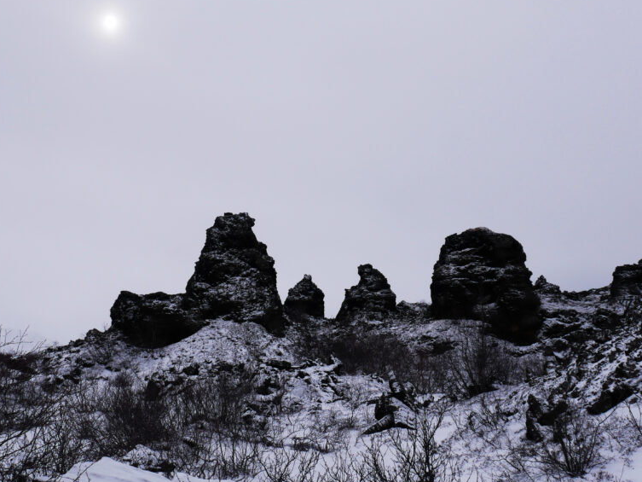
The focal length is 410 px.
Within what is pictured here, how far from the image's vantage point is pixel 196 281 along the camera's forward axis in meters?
36.4

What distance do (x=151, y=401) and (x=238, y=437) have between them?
7660 millimetres

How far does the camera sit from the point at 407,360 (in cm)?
3182

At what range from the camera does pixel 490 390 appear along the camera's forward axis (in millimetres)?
19521

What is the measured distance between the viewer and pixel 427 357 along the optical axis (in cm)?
3275

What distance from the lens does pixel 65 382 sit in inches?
936

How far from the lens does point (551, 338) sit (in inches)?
1295

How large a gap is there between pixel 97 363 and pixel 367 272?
33177 mm

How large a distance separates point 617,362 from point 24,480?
620 inches

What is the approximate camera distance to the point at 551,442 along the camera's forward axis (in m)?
10.7

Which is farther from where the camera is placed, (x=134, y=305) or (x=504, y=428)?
(x=134, y=305)

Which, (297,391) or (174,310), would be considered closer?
(297,391)

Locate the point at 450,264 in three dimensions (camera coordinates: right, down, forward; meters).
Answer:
(12.77, 2.42, 40.81)

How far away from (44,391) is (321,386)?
14.9 m

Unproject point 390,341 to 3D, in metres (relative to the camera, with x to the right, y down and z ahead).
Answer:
(6.21, 9.15, 37.25)

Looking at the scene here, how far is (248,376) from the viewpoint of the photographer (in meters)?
23.3

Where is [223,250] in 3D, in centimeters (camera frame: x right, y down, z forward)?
(-912, 93, 3823)

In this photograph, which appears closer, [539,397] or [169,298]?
[539,397]

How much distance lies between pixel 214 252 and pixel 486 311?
2493 centimetres

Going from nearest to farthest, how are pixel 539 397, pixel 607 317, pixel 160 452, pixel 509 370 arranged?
pixel 160 452 → pixel 539 397 → pixel 509 370 → pixel 607 317

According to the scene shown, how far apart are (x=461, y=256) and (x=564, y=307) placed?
10492 mm

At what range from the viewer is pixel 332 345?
3851 cm

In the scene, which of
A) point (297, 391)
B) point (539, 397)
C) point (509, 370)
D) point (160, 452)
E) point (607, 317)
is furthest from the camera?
point (607, 317)
